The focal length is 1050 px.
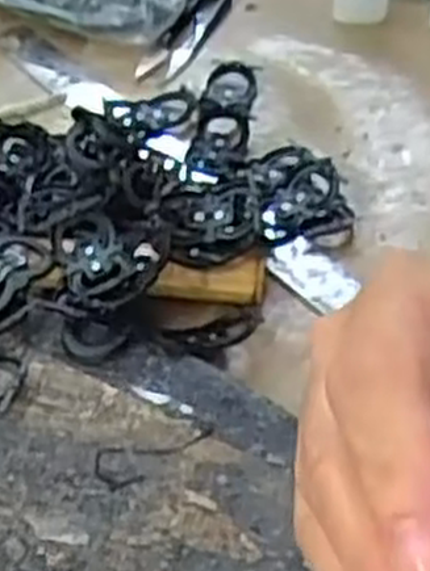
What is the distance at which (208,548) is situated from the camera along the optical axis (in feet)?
1.17

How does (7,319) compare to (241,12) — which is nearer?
(7,319)

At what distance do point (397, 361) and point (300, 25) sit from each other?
430mm

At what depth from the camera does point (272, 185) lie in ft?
1.63

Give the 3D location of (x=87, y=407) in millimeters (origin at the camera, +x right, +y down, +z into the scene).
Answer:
(-48, 46, 395)

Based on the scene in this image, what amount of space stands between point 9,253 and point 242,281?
0.10 m

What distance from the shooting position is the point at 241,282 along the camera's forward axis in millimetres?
439

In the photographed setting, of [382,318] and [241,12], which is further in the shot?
[241,12]

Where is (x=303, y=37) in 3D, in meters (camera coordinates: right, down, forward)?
(0.049, -0.139, 0.582)

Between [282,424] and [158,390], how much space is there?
49mm

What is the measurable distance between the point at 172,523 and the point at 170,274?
114 mm

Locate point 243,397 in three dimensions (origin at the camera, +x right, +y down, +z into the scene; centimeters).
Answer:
(1.1, 4.3, 40.0)

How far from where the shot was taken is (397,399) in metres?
0.19

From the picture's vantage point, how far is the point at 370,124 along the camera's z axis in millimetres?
532

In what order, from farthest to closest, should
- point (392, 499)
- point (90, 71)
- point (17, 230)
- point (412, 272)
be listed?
point (90, 71), point (17, 230), point (412, 272), point (392, 499)

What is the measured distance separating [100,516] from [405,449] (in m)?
0.20

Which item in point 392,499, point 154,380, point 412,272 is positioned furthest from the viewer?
point 154,380

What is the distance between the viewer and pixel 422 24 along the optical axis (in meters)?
0.59

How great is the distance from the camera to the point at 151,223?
43.3 centimetres

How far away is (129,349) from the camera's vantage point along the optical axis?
41.4 cm

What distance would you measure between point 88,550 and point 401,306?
190 mm

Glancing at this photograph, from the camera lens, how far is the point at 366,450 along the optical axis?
0.19 meters

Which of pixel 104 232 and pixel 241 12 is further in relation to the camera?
pixel 241 12
